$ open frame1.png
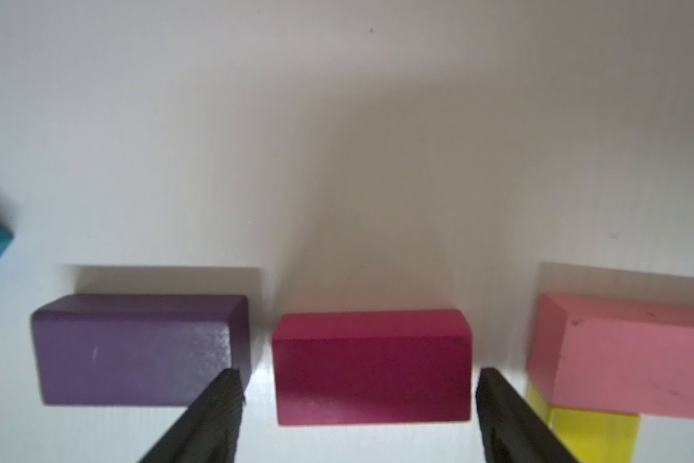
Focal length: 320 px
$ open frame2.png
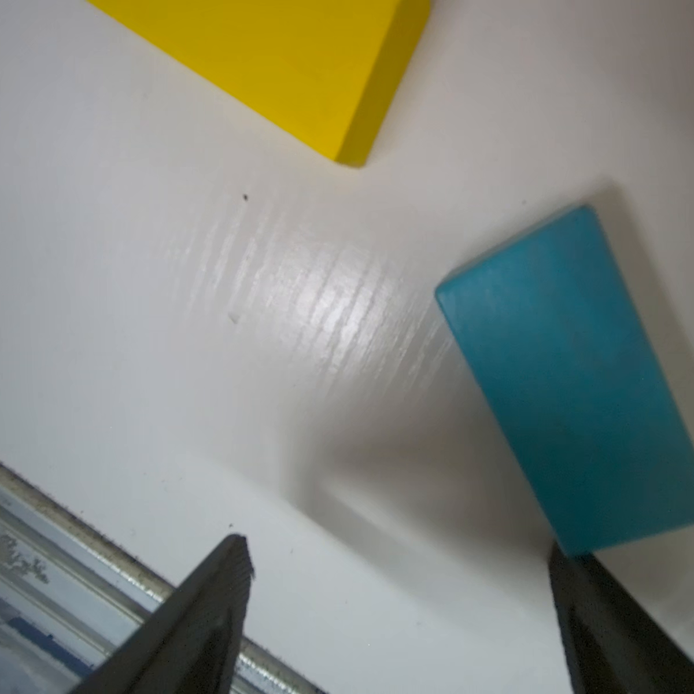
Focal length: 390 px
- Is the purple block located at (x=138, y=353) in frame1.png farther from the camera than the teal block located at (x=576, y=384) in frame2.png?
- yes
